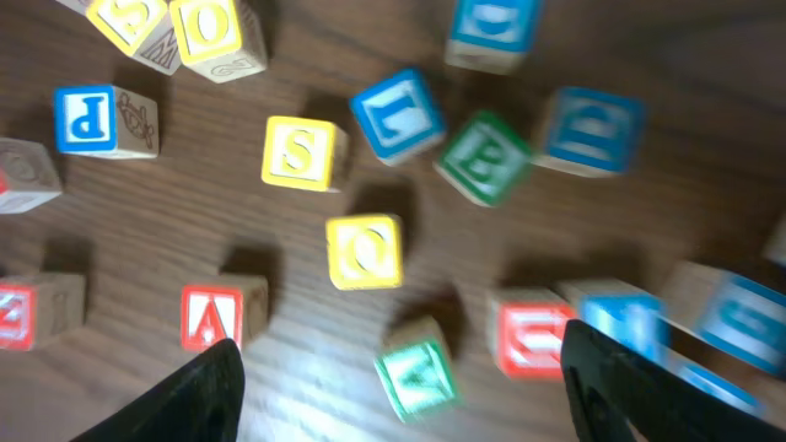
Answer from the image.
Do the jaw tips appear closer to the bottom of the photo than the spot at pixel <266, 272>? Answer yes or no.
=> yes
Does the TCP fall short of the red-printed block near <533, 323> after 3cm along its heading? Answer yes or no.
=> yes
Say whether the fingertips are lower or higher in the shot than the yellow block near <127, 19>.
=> lower
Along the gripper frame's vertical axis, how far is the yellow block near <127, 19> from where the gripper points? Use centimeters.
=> up by 7.9
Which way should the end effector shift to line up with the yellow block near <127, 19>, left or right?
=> left
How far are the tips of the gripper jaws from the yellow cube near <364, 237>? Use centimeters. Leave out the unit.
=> 8.3
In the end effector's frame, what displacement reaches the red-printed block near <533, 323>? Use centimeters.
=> right by 6.0, down by 3.8, forward by 6.2
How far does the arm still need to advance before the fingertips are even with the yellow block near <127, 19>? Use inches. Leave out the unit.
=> 5.0
